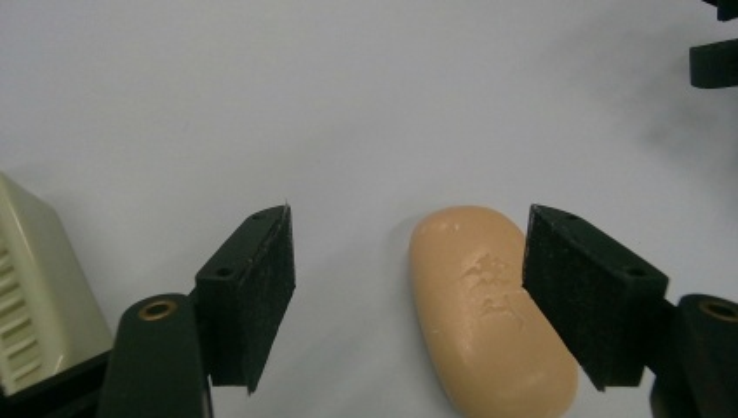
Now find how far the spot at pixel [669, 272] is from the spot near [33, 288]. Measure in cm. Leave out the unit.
26.9
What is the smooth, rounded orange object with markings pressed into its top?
It looks like a bar of soap.
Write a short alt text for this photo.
Black gripper fingers above a pale surface with an orange bar of soap and part of a cream-coloured plastic object at the left edge.
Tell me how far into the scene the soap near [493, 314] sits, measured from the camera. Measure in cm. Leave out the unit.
14.5
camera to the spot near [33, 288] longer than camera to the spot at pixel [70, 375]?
yes
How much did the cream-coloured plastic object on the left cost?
I can't tell its price from the photo.
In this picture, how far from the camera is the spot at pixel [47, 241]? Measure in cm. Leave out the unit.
15.1
